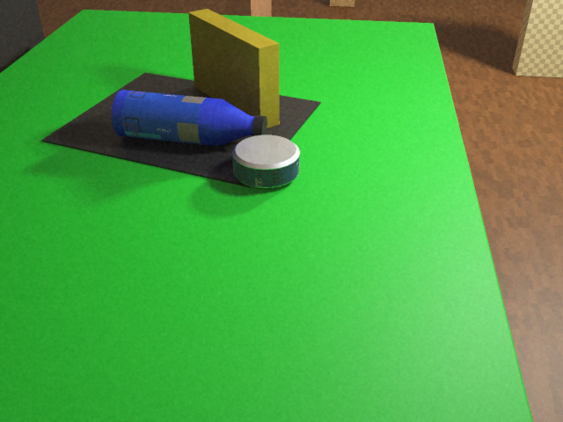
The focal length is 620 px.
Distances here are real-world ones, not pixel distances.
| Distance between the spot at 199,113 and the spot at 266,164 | 13.6 cm |
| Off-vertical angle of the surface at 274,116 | 0° |
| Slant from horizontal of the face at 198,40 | 90° |
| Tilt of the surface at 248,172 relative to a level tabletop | 90° |
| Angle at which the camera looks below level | 35° |
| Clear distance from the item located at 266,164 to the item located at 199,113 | 0.9 cm |
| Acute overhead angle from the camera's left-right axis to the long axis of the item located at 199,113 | 12° |
